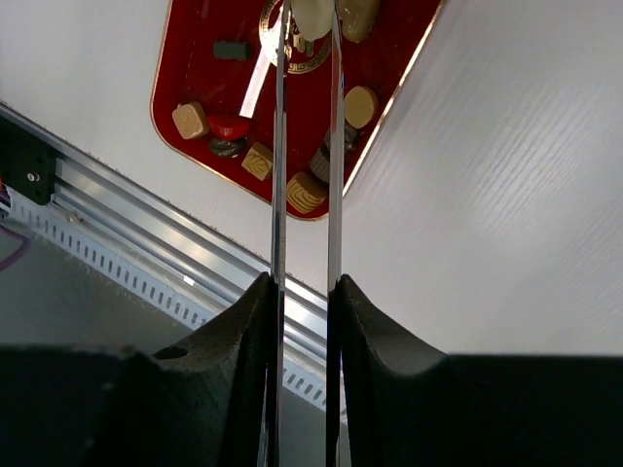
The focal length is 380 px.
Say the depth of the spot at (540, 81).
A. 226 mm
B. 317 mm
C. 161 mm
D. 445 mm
A. 226 mm

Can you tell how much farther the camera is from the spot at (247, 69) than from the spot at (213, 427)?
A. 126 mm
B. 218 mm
B. 218 mm

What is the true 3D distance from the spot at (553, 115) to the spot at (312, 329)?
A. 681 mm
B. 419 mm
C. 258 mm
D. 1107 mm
C. 258 mm

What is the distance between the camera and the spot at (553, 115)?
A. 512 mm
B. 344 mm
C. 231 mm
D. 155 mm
C. 231 mm

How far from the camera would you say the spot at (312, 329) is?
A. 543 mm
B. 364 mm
B. 364 mm

